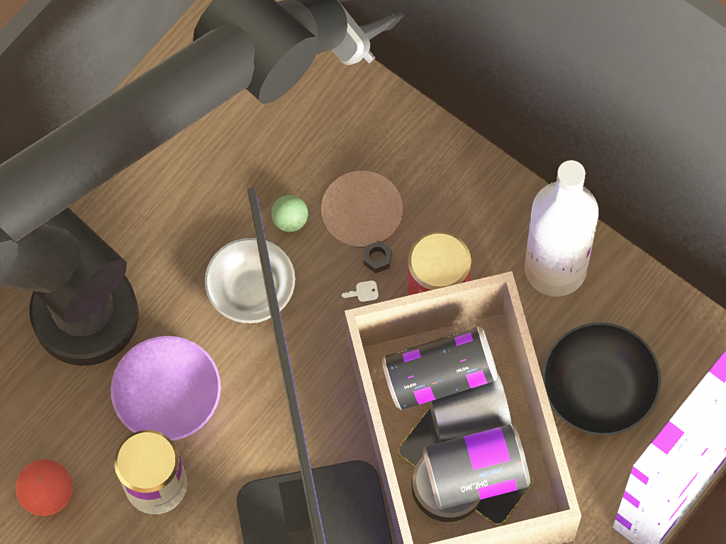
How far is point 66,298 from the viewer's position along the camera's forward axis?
101.58 inches

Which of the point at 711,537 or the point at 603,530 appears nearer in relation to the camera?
the point at 603,530

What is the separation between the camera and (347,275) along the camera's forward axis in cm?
282.6

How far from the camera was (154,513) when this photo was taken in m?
2.72

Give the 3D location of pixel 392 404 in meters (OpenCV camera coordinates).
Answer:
(0.035, 0.157, 2.766)

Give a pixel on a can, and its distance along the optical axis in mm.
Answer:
[439,367], 2658 mm

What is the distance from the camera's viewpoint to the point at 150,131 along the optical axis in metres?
2.49

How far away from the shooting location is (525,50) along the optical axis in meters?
2.77

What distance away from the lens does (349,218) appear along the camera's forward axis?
2847mm

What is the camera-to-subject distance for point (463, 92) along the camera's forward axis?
3019 mm

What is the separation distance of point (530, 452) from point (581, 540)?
120mm

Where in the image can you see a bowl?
(601, 378)

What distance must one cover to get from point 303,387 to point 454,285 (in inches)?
9.17

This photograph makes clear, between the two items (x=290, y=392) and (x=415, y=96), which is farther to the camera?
(x=415, y=96)

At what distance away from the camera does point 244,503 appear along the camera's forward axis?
272.1cm

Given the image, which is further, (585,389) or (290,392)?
(585,389)

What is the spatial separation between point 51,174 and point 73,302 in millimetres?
233

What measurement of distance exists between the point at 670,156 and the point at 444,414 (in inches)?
15.96

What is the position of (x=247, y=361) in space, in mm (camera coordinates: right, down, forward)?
(-139, 108, 2791)
